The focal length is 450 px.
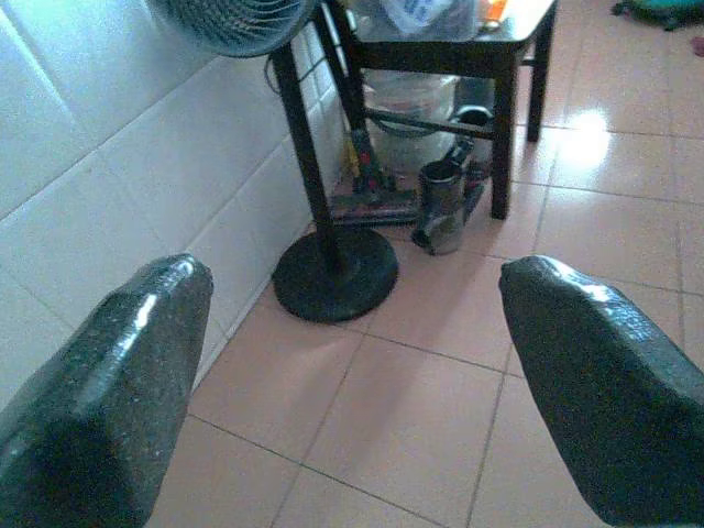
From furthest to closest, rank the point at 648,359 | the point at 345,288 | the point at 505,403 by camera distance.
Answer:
1. the point at 345,288
2. the point at 505,403
3. the point at 648,359

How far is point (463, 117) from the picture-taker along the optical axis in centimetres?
109.3

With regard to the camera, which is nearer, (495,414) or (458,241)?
(495,414)

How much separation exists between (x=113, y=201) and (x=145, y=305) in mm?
670

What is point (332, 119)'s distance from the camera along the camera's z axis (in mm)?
1149

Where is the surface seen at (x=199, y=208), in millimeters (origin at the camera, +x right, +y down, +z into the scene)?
(-279, -91, 811)

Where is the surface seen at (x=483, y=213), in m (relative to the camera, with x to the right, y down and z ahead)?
(0.318, -0.108, 1.088)

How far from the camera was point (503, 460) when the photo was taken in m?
0.733

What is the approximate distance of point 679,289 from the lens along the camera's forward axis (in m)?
0.860

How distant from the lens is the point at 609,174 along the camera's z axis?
109.9 cm

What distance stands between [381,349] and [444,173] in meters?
0.391

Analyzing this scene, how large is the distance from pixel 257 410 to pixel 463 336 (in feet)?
1.396

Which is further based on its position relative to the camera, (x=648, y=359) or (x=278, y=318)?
(x=278, y=318)

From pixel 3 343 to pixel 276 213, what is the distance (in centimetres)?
56.5

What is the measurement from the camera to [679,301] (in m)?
0.846

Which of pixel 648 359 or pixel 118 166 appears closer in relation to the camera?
pixel 648 359

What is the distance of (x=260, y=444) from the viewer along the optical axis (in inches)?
32.23

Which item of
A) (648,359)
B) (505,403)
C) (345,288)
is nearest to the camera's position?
(648,359)

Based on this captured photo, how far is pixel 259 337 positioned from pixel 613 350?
94.1 cm

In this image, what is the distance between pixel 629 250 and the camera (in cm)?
93.8

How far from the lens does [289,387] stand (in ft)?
2.872

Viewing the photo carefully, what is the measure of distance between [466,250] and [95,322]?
99.7 centimetres

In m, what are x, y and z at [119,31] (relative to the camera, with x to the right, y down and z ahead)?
(-0.320, -0.311, 0.608)
